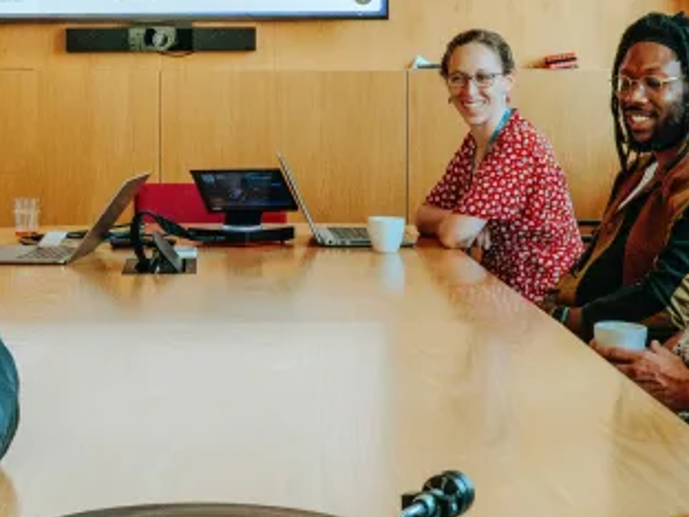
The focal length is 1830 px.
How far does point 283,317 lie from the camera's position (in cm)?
296

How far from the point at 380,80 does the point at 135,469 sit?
554cm

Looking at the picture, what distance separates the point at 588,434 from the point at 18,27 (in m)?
5.70

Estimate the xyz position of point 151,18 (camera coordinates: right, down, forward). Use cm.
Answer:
(-77, -95, 722)

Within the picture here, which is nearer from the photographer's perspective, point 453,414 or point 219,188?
point 453,414

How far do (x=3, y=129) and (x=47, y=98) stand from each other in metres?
0.21

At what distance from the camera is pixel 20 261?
402cm

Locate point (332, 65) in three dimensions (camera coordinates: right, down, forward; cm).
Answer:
(-5, -77, 734)

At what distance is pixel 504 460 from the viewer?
5.72ft

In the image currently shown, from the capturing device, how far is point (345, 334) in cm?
273

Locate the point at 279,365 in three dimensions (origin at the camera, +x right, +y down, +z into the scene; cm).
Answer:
(-8, 14, 237)

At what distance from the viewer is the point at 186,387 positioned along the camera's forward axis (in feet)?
7.16

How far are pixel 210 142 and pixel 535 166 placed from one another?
267 cm

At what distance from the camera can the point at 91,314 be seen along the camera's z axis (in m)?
2.98

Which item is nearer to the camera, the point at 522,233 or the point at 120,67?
the point at 522,233

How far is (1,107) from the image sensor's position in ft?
23.5

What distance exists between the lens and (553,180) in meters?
4.79

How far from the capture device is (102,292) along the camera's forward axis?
3.36 metres

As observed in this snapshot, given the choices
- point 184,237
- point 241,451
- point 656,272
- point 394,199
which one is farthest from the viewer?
point 394,199

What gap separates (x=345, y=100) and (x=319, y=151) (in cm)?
23

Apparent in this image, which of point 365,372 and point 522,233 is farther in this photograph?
point 522,233

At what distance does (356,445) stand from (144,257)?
205cm

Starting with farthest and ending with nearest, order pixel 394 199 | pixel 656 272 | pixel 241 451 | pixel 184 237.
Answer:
pixel 394 199 → pixel 184 237 → pixel 656 272 → pixel 241 451
